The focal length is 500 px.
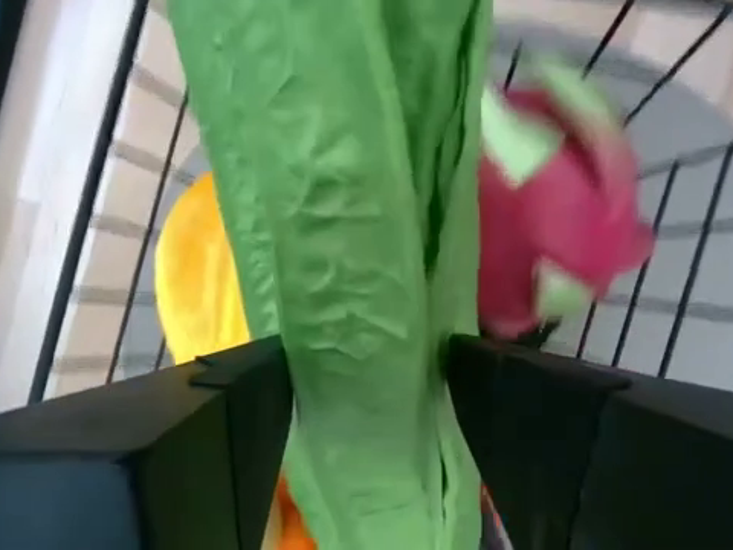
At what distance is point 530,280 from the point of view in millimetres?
189

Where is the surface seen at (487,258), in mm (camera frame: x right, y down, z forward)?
(45, -6, 190)

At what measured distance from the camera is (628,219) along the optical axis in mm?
183

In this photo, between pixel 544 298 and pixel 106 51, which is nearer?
pixel 544 298

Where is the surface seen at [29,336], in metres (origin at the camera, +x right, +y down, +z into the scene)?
(-0.212, 0.039, 0.292)

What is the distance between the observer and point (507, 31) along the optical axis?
262 mm

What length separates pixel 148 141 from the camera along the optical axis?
0.946 feet

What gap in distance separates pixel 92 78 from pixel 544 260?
0.942ft

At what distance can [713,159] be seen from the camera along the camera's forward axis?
0.799 feet

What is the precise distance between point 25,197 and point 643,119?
35.6 cm

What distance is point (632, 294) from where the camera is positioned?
0.802 feet

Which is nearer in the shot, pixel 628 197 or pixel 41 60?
pixel 628 197

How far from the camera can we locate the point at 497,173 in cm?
18.3

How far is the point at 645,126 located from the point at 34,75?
0.358m

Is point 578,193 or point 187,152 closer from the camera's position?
point 578,193

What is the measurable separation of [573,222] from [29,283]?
30.7cm

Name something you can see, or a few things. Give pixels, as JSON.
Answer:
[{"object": "green stalks", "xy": [368, 399]}]

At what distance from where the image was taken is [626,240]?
7.28 inches
